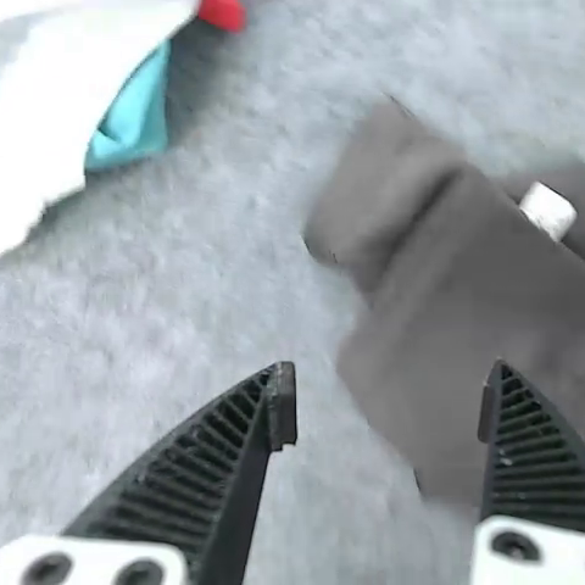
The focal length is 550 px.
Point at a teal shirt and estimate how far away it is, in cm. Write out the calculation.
Position in the image: (128, 116)
Edge pixels: (116, 99), (168, 128)
Size in pixels = √((168 - 116)² + (128 - 99)²) = 60 px
Physical size ≈ 2.1 cm
Distance = focal length × physical size / size in pixels = 550 × 2.1 / 60 = 19.2 cm
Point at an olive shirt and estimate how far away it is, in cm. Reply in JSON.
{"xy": [518, 293], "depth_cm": 22.8}
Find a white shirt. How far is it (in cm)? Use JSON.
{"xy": [31, 98], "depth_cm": 17.7}
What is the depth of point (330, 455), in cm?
23.7
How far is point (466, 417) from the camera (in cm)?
23.7
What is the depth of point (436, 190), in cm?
22.0
